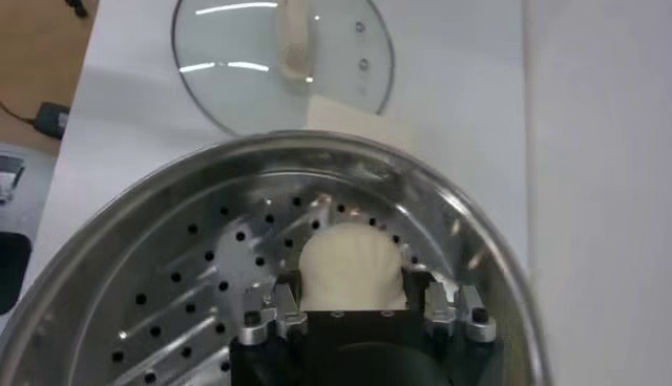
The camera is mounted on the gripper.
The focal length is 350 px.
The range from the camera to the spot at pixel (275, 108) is 16.8 inches.
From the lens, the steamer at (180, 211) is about 9.3 inches away.
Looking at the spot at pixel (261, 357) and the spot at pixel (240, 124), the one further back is the spot at pixel (240, 124).
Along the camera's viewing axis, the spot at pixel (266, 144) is 9.1 inches out.
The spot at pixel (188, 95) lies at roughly 16.1 inches from the camera.
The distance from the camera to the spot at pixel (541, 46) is 21.7 inches.
